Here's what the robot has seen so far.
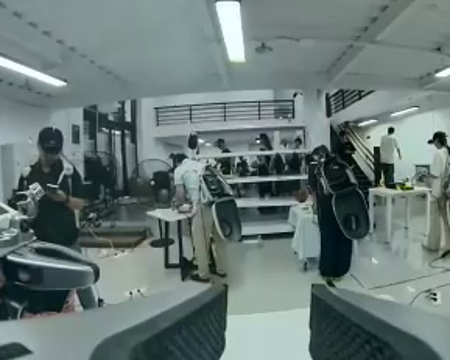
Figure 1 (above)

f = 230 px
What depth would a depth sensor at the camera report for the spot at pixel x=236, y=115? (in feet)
14.6
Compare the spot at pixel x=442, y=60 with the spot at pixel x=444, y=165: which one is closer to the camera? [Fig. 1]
spot at pixel x=444, y=165
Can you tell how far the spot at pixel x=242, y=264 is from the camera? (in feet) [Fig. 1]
9.7
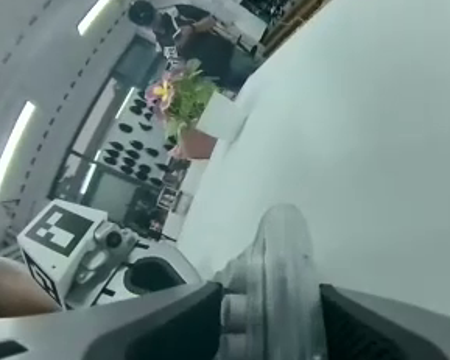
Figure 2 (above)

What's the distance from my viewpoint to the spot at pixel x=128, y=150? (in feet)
14.5
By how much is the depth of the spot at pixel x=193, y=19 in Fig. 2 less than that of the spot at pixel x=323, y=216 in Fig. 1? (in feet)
2.0
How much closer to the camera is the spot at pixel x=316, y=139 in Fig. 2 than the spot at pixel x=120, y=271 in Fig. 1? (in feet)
9.1
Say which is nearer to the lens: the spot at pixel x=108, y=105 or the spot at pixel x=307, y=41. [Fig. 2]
spot at pixel x=307, y=41
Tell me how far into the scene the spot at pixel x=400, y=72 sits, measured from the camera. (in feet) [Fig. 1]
11.1
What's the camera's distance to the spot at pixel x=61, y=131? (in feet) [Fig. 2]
12.6
